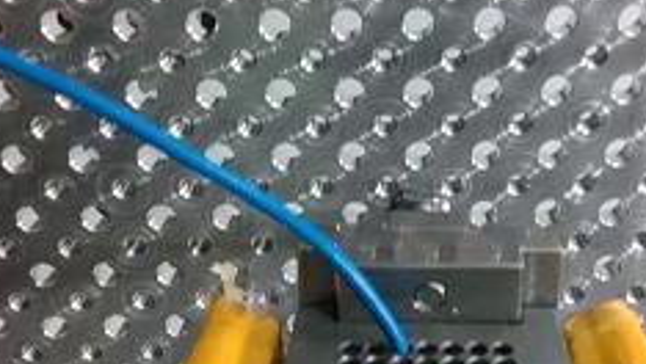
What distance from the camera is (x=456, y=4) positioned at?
0.748 feet

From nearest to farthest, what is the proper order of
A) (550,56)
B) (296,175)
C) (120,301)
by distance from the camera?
1. (550,56)
2. (296,175)
3. (120,301)

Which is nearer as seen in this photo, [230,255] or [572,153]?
[572,153]

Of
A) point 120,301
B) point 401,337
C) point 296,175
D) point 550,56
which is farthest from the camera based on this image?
point 120,301

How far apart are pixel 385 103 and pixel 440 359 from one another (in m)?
0.14

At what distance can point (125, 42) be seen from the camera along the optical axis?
241mm

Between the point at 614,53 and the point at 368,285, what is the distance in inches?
5.84

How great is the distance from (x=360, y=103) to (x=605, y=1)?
74 millimetres

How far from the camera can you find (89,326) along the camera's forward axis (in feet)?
0.93

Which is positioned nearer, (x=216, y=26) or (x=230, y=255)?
(x=216, y=26)

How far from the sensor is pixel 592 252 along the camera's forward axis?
10.04 inches

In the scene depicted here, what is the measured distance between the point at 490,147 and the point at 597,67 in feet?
0.13

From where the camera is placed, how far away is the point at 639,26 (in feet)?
0.74

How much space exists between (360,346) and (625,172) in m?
0.16

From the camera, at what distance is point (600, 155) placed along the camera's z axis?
0.24 metres

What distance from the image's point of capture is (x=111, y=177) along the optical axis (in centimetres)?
25.9

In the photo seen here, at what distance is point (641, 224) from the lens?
0.25 meters

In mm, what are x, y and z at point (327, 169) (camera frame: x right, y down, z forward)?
(1, -4, 252)

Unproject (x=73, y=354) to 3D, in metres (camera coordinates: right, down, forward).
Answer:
(-0.083, 0.058, 0.288)

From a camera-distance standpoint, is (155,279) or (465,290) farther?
(155,279)

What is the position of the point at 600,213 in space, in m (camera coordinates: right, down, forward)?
(0.086, 0.010, 0.251)

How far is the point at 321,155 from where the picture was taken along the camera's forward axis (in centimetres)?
25.0

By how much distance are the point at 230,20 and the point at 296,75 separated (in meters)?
0.02
